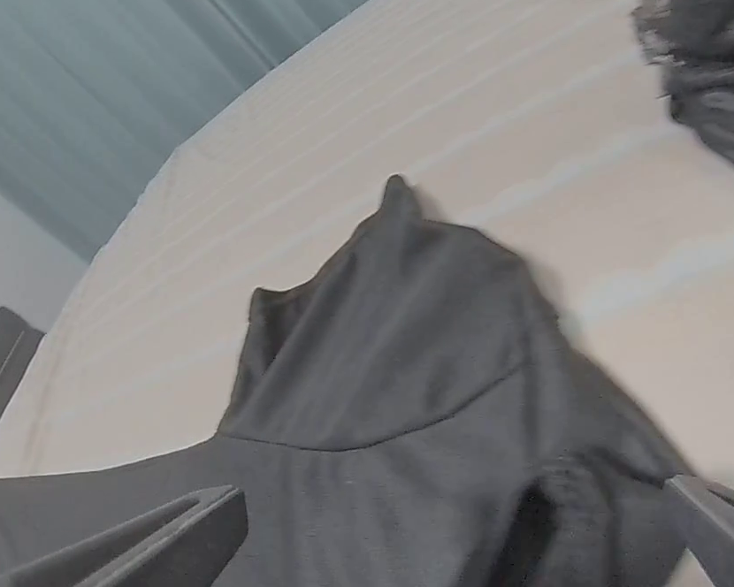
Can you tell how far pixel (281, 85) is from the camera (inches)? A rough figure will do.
34
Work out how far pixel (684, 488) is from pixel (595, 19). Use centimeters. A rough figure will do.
31
